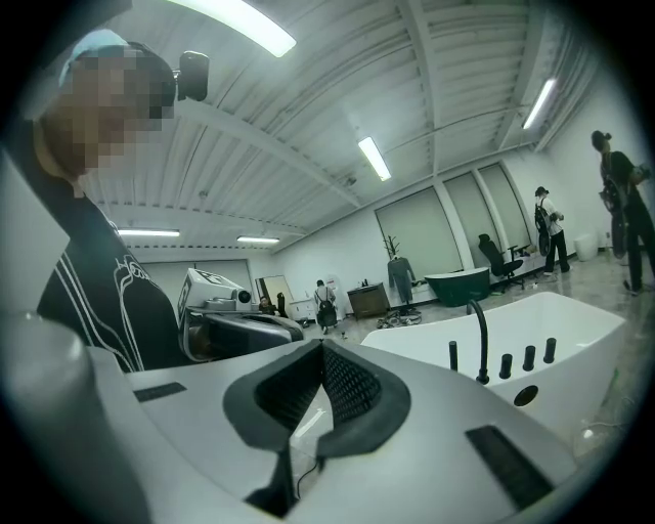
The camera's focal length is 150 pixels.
Which one is more in the foreground, point (277, 192) or point (396, 273)? Point (277, 192)
Find the depth of point (385, 239). Approximately 11.3 feet
Less than 20 feet from the camera: is that where point (362, 329) is? Write 1 for yes and 0 for no. 1
Which is the more faraway one, point (203, 139) or point (454, 215)? Point (454, 215)
From where this photo was taken, how far away is point (451, 311)? Approximately 6.9 feet
what is distance between point (454, 215) and point (277, 192) Approximately 11.6 feet
